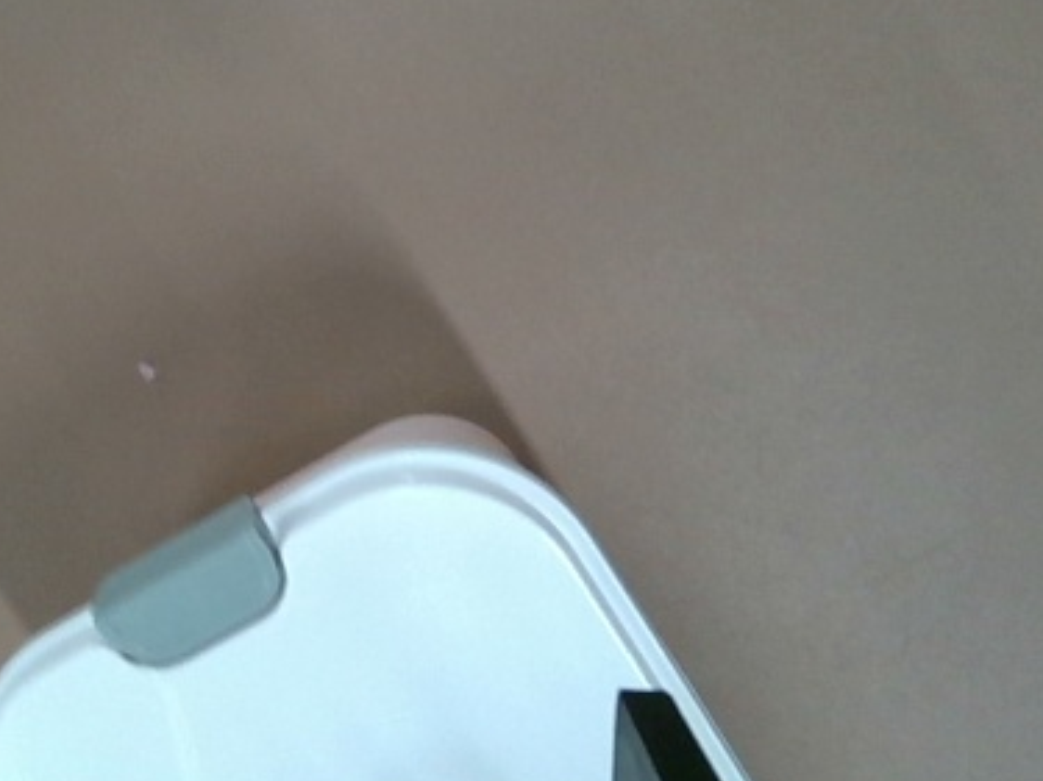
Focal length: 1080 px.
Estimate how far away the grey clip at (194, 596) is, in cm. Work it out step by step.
Real size ≈ 3.7 cm
Edge pixels: (162, 542), (220, 640)
Apparent size = √((220 − 162)² + (640 − 542)²) = 114 px
Depth = focal length × real size ÷ apparent size = 1080 × 3.7 ÷ 114 = 35.1 cm
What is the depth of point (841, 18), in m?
0.443
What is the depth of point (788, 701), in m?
0.507
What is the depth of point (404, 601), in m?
0.344
